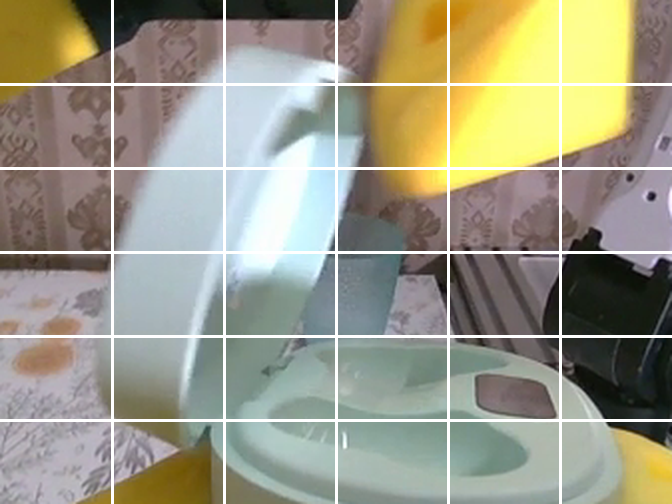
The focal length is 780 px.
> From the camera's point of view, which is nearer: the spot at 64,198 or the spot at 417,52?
the spot at 417,52
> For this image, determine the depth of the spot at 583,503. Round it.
6 cm
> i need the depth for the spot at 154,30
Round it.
66 cm
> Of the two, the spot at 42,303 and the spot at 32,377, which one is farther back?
the spot at 42,303
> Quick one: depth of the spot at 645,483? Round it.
7 cm
